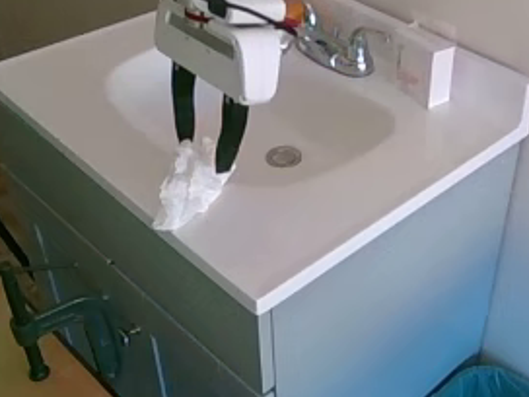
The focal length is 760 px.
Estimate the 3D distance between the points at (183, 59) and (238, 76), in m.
0.110
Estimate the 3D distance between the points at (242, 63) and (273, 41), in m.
0.039
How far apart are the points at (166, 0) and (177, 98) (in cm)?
11.0
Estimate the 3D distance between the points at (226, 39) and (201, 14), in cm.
4.0
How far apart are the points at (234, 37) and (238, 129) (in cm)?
11.5
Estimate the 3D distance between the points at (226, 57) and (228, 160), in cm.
12.2
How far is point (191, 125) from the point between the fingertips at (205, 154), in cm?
4.6
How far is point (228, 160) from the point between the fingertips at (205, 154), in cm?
5.0
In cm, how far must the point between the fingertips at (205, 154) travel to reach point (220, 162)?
5.1
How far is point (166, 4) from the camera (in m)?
0.852
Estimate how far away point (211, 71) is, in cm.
79.9
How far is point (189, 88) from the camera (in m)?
0.874
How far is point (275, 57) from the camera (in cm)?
76.3
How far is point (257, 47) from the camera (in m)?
0.747
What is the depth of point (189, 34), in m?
0.823
